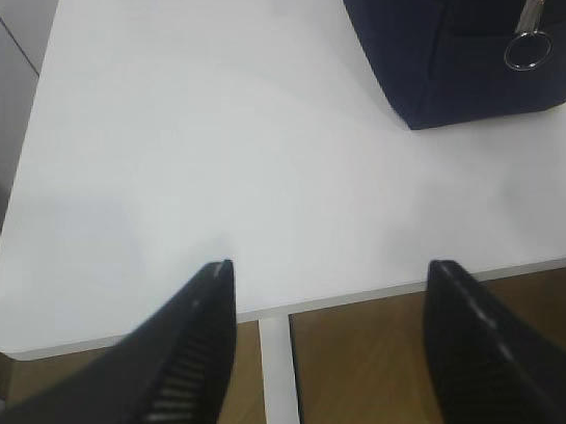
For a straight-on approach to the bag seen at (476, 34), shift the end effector 111 millimetres right and 25 millimetres up.
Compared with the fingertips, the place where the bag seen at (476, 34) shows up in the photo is higher.
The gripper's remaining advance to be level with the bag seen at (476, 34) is 289 millimetres.
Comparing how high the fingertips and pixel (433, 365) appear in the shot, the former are higher.
